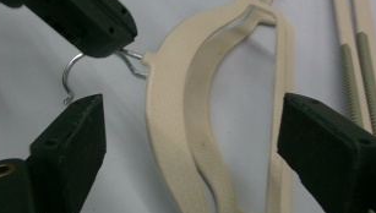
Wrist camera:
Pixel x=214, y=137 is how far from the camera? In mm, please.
~159 mm
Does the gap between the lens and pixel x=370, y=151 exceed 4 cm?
Yes
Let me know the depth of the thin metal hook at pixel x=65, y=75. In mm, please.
~177 mm
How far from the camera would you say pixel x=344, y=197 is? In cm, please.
~7 cm
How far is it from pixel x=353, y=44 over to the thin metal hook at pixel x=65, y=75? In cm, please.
~21 cm
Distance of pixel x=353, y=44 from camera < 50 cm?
Yes
